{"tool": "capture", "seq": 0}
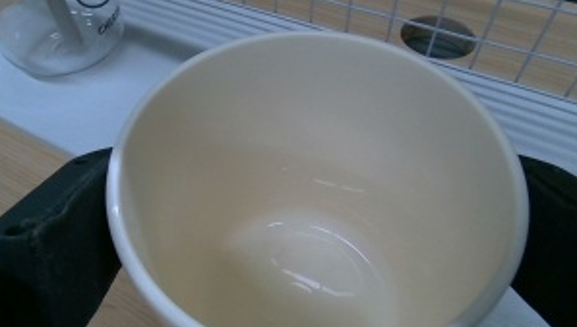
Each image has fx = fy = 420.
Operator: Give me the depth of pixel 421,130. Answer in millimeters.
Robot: 106 mm
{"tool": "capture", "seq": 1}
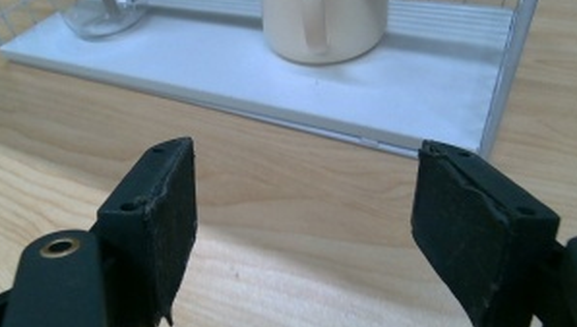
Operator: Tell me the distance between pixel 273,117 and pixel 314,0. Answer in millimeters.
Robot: 75 mm
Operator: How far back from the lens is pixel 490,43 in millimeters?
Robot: 273 mm
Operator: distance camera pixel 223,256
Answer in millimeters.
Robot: 202 mm
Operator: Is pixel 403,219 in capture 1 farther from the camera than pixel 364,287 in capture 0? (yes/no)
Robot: yes
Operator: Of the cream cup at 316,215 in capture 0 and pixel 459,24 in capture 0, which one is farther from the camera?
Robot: pixel 459,24 in capture 0
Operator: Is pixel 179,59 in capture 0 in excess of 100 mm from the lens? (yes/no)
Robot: yes
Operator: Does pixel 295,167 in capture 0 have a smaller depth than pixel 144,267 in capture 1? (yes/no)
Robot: no
